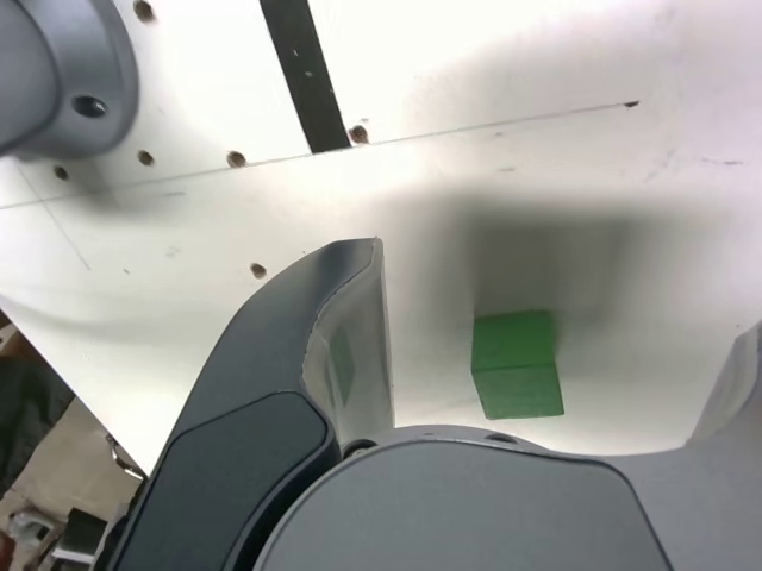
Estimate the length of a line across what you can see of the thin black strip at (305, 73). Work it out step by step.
Physical span: about 1.9 cm
Endpoints: (286, 79), (326, 67)
Apparent span = sqrt((326 - 286)^2 + (79 - 67)^2) = 42 px
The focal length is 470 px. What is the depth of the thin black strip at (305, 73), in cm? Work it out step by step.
Depth = focal length * physical span / apparent span = 470 * 1.9 / 42 = 21.3 cm
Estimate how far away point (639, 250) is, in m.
0.215
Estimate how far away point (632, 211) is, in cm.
20.5
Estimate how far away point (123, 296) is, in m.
0.306
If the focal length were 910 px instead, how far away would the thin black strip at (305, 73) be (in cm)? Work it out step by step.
Depth = focal length * physical span / apparent span = 910 * 1.9 / 42 = 41.2 cm
